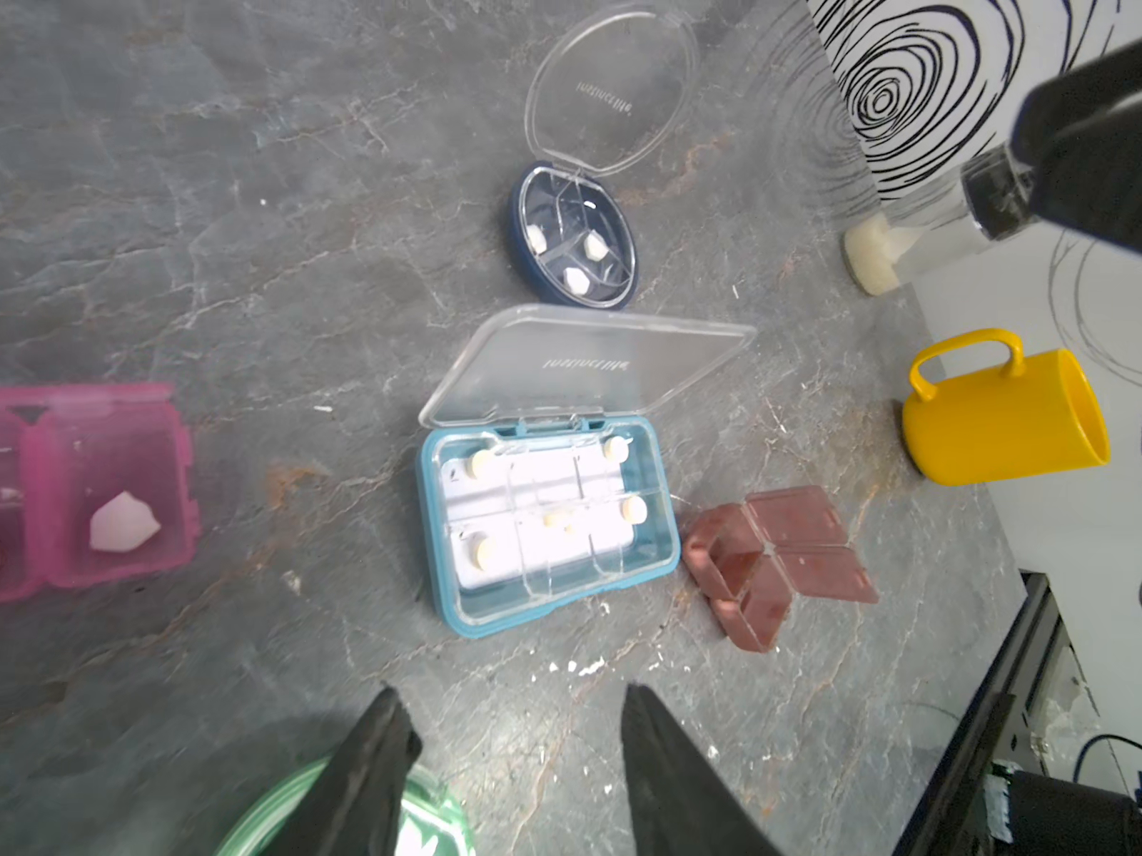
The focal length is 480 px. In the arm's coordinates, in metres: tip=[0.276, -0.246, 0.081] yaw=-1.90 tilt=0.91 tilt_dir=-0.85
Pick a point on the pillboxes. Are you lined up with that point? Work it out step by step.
Pillboxes: pixel (433, 533)
Spot straight below the gripper: (388, 658)
Offset right in the image: about 0.006 m
Offset up in the image: about 0.037 m
Image right, in the arm's axes = (cos(yaw), sin(yaw)) = (cos(-1.90), sin(-1.90)) = (-0.323, -0.946)
Image up, in the arm's axes = (-sin(yaw), cos(yaw)) = (0.946, -0.323)
Move = offset right * image right + offset up * image up = 0.006 * (-0.323, -0.946) + 0.037 * (0.946, -0.323) = (0.033, -0.018) m
New position = tip + move = (0.276, -0.246) + (0.033, -0.018) = (0.309, -0.264) m
Distance to move = sqrt(0.033^2 + (-0.018)^2) = 0.038 m
Lined up (within 0.02 m)? 0.038 >= 0.02, so no
